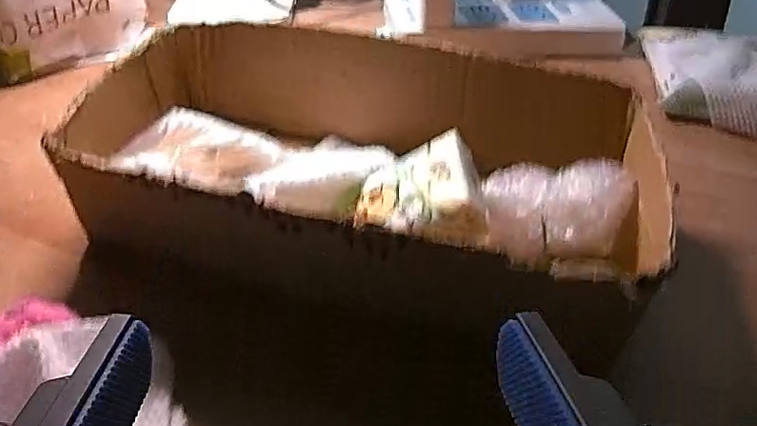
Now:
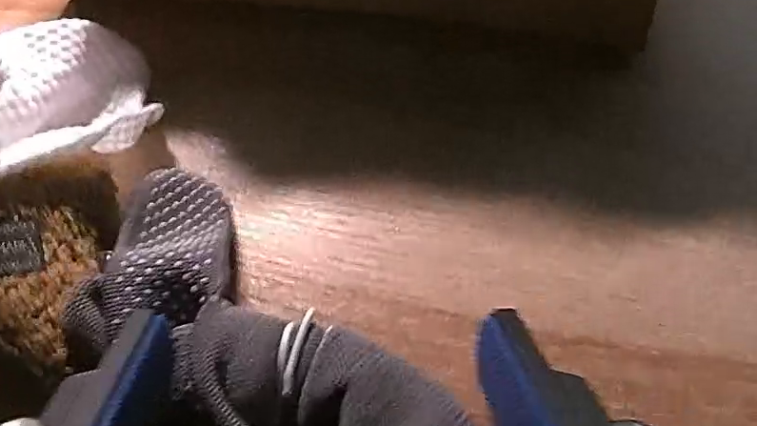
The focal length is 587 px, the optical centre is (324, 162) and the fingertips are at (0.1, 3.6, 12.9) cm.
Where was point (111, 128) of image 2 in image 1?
out of view
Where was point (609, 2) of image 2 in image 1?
[588, 340]
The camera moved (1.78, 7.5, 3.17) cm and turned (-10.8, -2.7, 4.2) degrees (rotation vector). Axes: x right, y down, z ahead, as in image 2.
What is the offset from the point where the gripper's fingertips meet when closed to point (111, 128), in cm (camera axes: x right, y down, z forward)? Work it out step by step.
Same point in image 1: out of view, so can't triangulate
Depth by eye ≈ 16.5 cm
Right of the camera ≈ -6.3 cm
Down from the camera ≈ -1.0 cm
From the fingertips = (right, down, depth) - fingertips = (-6.3, -1.0, 16.5) - (0.1, 3.6, 12.9) = (-6.4, -4.6, 3.6) cm
Between the fingers? no
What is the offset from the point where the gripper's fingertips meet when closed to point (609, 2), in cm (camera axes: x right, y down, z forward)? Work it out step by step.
Same point in image 1: (588, 340)
Lens distortion: too large to triangulate
Depth by eye ≈ 17.0 cm
Right of the camera ≈ 9.3 cm
Down from the camera ≈ -5.2 cm
From the fingertips = (right, down, depth) - fingertips = (9.3, -5.2, 17.0) - (0.1, 3.6, 12.9) = (9.2, -8.8, 4.1) cm
Between the fingers? no
